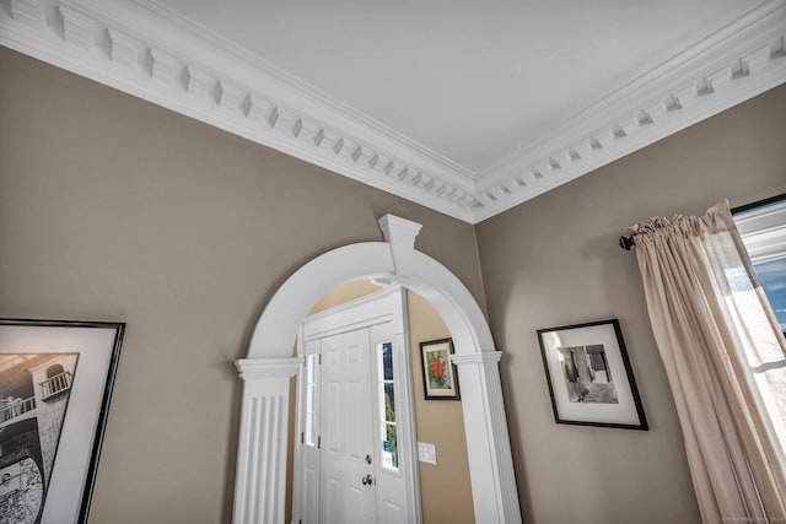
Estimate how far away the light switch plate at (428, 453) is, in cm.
252.3
